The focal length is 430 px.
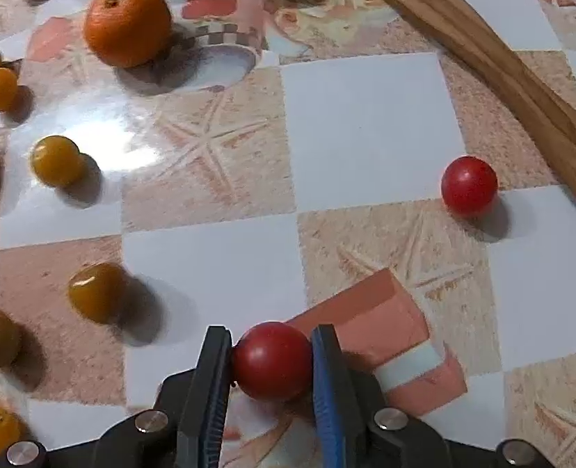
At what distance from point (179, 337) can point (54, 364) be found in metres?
0.054

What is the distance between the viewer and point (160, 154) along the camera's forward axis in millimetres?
159

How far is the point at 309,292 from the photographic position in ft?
0.466

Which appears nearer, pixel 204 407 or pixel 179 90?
pixel 204 407

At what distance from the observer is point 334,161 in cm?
15.3

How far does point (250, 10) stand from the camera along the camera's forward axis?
6.84 inches

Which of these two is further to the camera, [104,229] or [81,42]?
[81,42]

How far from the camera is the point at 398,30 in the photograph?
0.164 meters

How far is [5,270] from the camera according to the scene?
6.06 inches

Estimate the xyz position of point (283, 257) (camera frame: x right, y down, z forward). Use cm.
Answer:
(-0.2, 0.8, 14.6)

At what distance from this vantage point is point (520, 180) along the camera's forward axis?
0.144m

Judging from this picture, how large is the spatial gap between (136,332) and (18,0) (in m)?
0.219

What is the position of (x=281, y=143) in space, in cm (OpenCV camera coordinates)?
(-0.2, -3.3, 15.6)

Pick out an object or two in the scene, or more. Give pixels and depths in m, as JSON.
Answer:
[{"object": "long curved wooden strip", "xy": [516, 68], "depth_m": 0.144}, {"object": "red tomato", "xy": [273, 360], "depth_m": 0.108}]

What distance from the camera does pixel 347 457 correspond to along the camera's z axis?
2.66 inches

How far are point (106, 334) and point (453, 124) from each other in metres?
0.152

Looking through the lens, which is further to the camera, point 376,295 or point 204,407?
point 376,295

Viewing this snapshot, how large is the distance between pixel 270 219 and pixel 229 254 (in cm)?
1.9
